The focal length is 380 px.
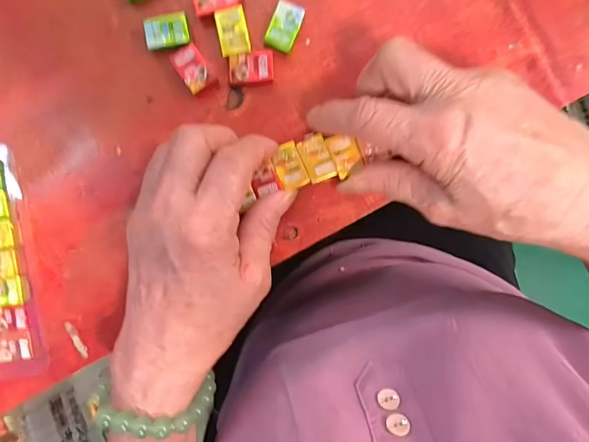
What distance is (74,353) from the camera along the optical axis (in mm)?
237

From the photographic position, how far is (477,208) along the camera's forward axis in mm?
176

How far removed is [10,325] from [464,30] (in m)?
0.325

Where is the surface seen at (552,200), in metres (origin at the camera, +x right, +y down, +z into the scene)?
(0.110, -0.009, 0.165)

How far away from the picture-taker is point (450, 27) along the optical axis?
226 mm

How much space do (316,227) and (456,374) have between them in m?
0.111

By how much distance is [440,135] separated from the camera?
0.167 meters

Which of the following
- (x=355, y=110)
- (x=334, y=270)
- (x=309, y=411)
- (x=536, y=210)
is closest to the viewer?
(x=536, y=210)

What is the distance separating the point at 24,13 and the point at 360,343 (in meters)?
0.293

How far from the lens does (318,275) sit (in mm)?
367

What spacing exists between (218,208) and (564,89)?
21.4 centimetres

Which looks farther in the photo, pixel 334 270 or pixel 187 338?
pixel 334 270

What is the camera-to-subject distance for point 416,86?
0.183 metres

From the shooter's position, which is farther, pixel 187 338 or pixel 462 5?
pixel 462 5

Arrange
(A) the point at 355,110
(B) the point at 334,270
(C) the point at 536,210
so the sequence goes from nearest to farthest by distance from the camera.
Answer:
(C) the point at 536,210 < (A) the point at 355,110 < (B) the point at 334,270

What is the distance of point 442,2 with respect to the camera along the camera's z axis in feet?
0.741

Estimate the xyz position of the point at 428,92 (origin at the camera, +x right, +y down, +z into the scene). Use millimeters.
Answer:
(63, -60, 180)

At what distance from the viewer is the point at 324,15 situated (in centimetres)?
22.6

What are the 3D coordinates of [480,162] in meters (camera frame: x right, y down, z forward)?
(0.081, -0.026, 0.166)

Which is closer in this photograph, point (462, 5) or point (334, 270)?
point (462, 5)

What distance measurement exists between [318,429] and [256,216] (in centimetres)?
11.9

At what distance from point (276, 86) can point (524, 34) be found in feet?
0.492

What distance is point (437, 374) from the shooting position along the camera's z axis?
214mm
